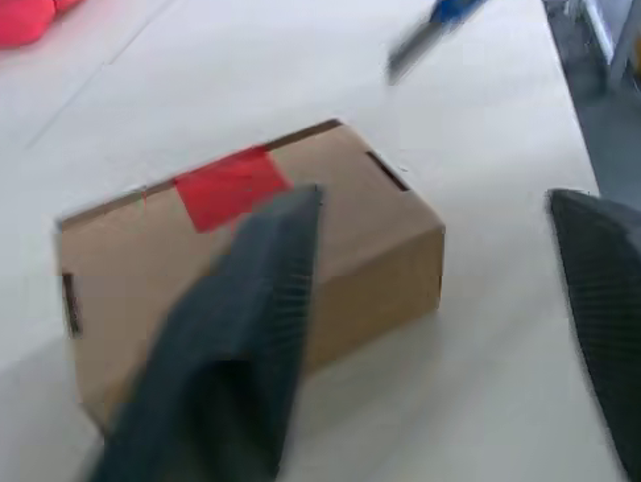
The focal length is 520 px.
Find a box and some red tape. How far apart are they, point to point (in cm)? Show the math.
Box: pixel (133, 252), depth ~ 21.4 cm
Red tape: pixel (224, 189), depth ~ 24.2 cm
Offset across the image ~ 3.9 cm
Depth offset = 24.2 - 21.4 = 2.8 cm
Distance = sqrt(offset across the image**2 + depth offset**2) = sqrt(3.9**2 + 2.8**2) = 4.8 cm
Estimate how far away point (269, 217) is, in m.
0.08
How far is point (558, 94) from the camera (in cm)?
41.8
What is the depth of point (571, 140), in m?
0.37
